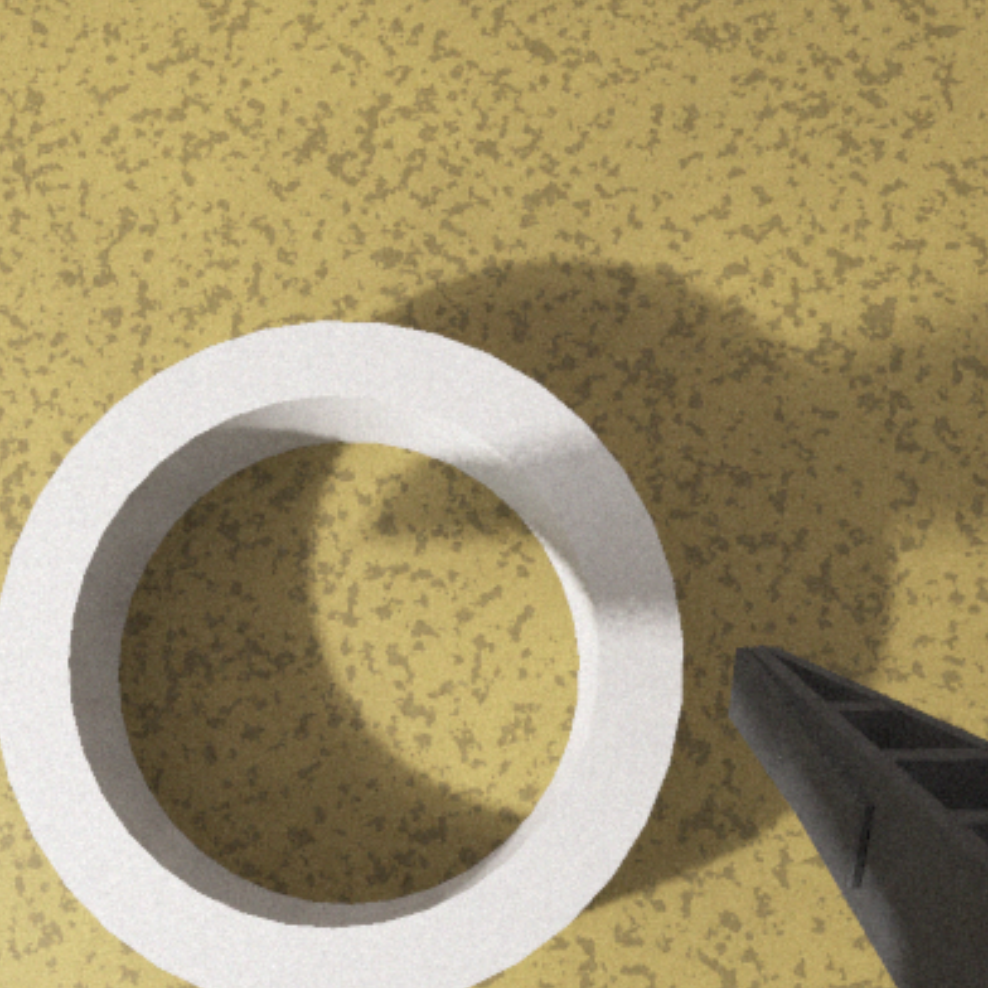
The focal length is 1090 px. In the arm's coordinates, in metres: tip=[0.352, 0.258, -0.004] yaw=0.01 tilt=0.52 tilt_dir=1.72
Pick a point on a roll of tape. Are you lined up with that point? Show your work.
Roll of tape: at (109, 555)
Going straight down, the gripper lands at: (326, 705)
Gap right in the image ≈ -0.032 m
Gap up in the image ≈ 0.022 m
Image right, in the arm's axes = (cos(yaw), sin(yaw)) = (cos(0.01), sin(0.01)) = (1.000, 0.010)
Image up, in the arm's axes = (-sin(yaw), cos(yaw)) = (-0.010, 1.000)
Move = gap right × image right + gap up × image up = -0.032 × (1.000, 0.010) + 0.022 × (-0.010, 1.000) = (-0.032, 0.022) m
New position = tip + move = (0.352, 0.258) + (-0.032, 0.022) = (0.320, 0.280) m
Distance to move = √((-0.032)² + 0.022²) = 0.039 m
Lined up (within 0.02 m)? 0.039 ≥ 0.02, so no
